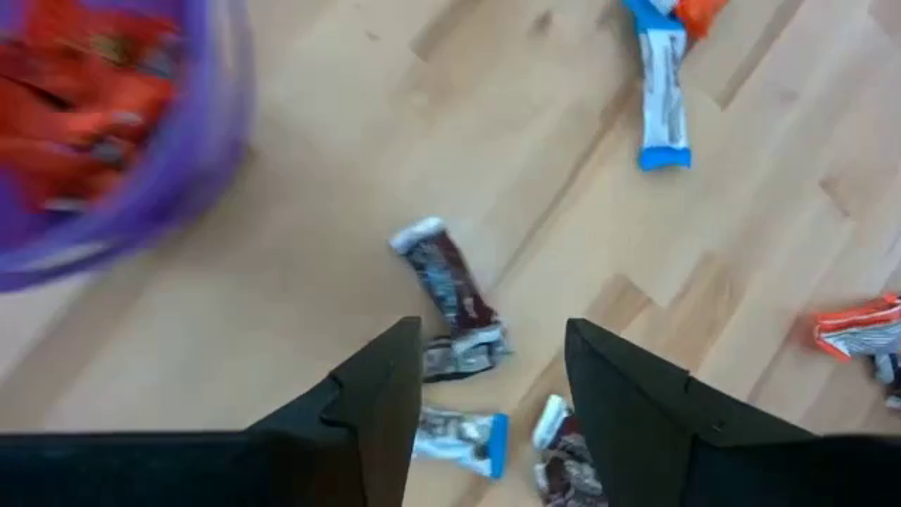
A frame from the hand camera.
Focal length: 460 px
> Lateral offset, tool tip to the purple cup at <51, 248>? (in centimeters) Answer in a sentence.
To be in line with the purple cup at <51, 248>, the fingertips should slide 11.7 centimeters left.
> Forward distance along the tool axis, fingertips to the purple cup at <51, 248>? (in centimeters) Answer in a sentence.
The forward offset of the purple cup at <51, 248> from the gripper's fingertips along the approach axis is 1.6 centimeters.
